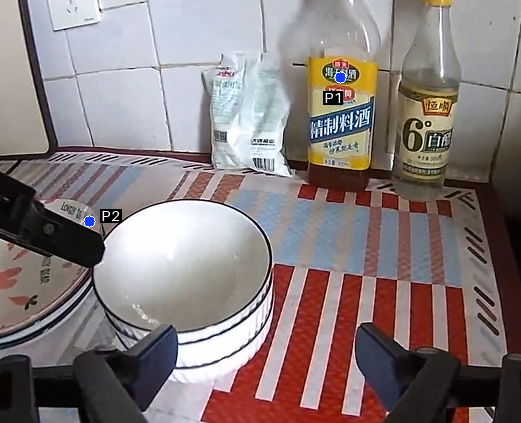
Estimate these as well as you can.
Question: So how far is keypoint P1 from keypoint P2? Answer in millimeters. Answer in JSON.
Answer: {"result_mm": 293}

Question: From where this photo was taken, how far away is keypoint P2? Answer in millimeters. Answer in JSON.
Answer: {"result_mm": 392}

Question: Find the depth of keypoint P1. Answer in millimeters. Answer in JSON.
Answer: {"result_mm": 404}

